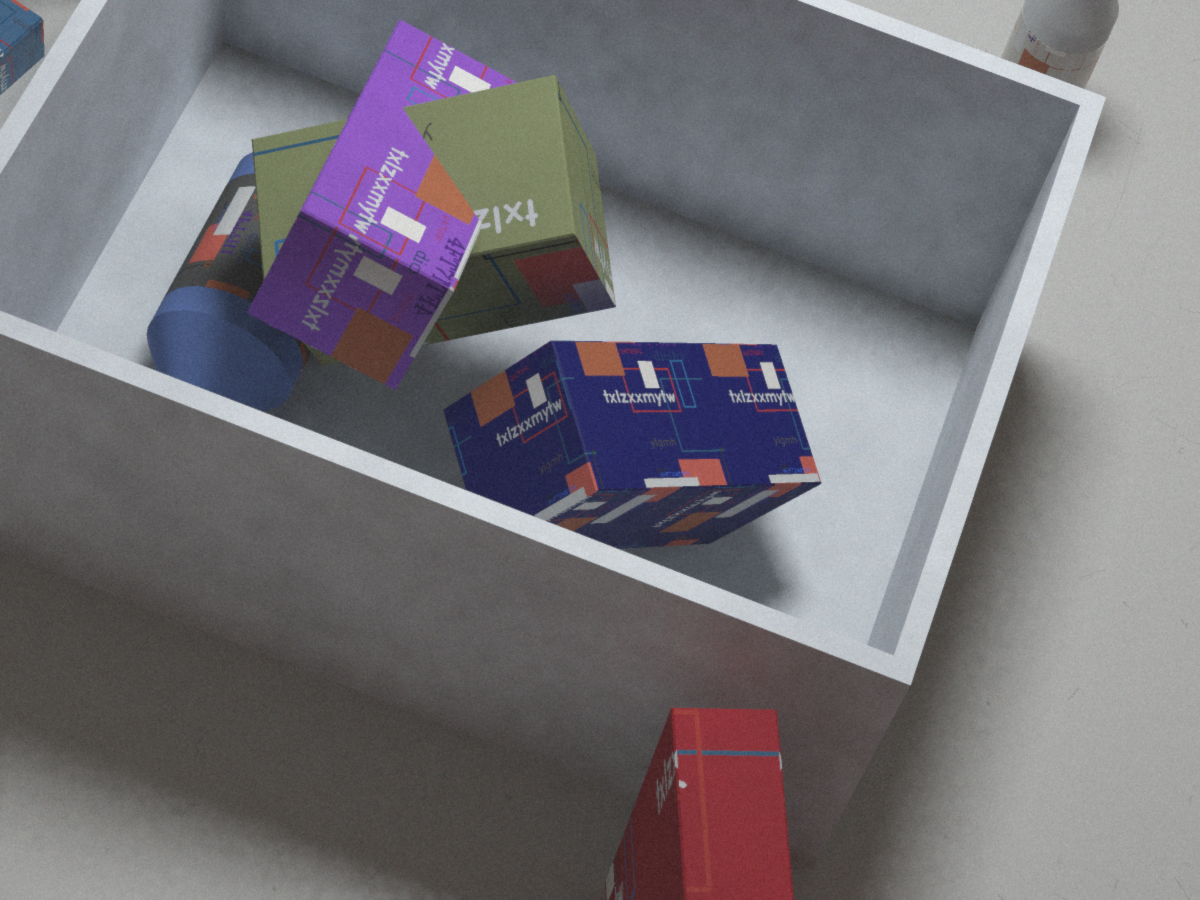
The distance from the camera to point (787, 396) comes out to 119.2 cm.
In this image, the depth of the box at (637, 439) is roughly 111.9 cm.
A string stretched from point (617, 170) to the box at (637, 439) would measure 23.2 cm.
